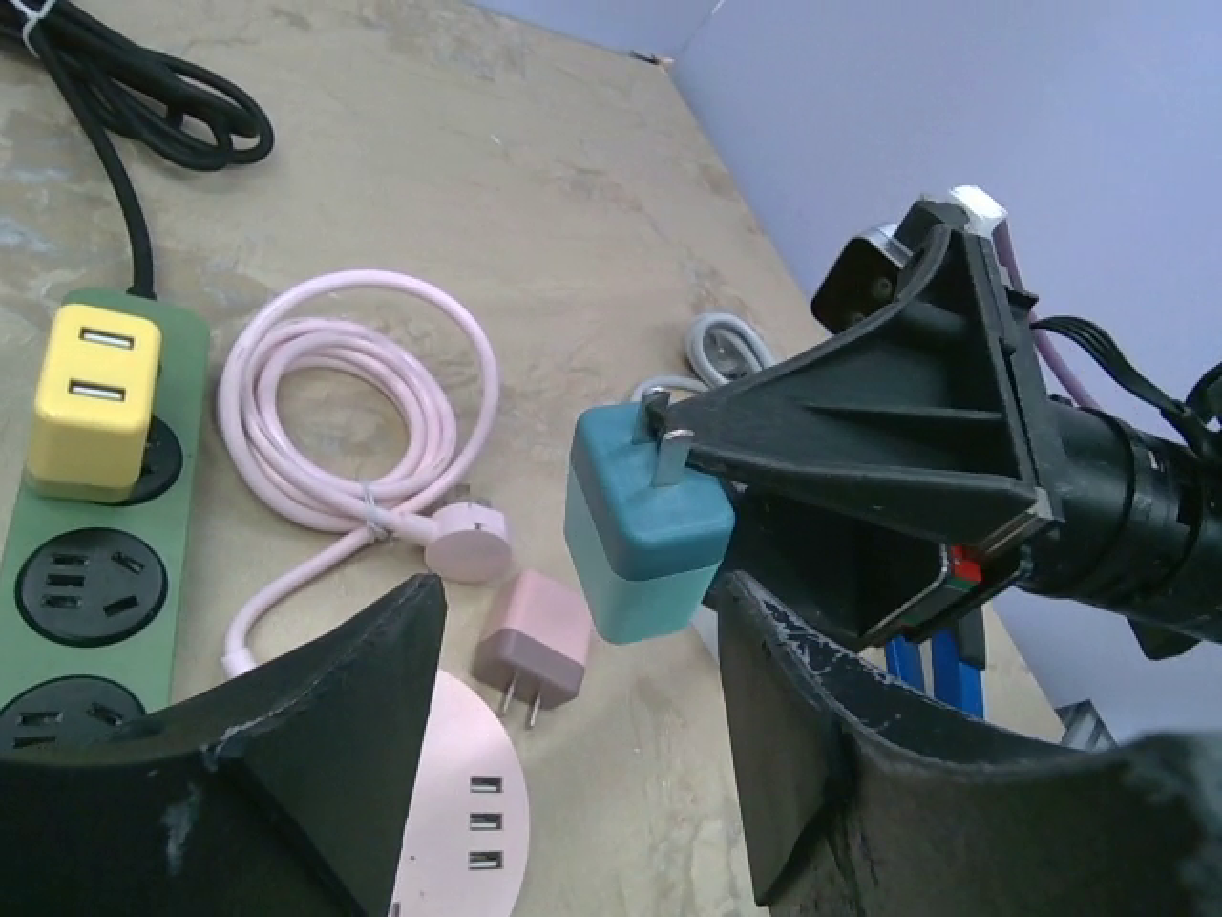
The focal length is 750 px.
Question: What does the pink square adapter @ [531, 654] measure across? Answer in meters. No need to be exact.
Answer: 0.04 metres

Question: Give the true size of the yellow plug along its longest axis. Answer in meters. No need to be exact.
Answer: 0.06 metres or so.

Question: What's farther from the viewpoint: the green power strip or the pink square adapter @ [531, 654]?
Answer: I think the pink square adapter.

